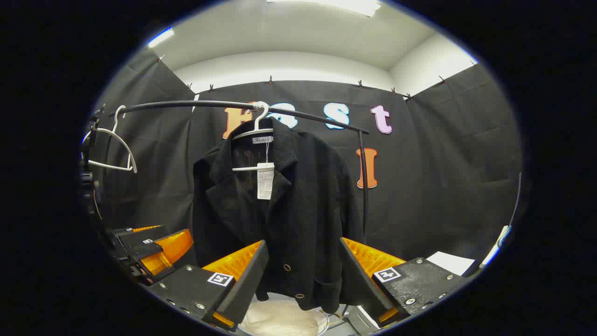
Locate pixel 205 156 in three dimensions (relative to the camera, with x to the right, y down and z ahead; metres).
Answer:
(-0.267, -0.048, 0.361)

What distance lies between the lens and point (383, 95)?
102.6 cm

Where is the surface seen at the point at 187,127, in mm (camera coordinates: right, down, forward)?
(-936, -419, 930)

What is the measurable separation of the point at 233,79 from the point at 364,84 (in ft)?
4.293

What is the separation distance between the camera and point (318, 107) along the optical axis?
3.305ft

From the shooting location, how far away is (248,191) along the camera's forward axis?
0.365 m

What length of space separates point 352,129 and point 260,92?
0.895 meters

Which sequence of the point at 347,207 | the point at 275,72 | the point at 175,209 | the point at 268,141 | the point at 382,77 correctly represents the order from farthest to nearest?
the point at 382,77 → the point at 275,72 → the point at 175,209 → the point at 268,141 → the point at 347,207

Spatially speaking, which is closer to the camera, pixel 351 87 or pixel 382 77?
pixel 351 87

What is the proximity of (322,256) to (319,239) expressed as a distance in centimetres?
6.0

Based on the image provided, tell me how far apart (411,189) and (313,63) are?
1.868 meters

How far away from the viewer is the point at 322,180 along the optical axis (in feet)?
1.016

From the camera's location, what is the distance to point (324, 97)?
1022mm

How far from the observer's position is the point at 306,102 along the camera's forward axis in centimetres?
101.5

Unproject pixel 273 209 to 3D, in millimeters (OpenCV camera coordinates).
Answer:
(-52, 85, 279)

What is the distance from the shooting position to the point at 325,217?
304 mm

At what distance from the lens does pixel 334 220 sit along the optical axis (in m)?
0.291

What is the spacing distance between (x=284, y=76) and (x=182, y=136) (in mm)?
1141

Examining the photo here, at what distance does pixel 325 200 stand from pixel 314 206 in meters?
0.028

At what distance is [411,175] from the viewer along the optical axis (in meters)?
0.956

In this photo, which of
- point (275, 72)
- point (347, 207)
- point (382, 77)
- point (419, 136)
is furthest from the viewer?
point (382, 77)

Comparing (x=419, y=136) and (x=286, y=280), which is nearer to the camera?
(x=286, y=280)

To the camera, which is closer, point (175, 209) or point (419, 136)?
point (175, 209)
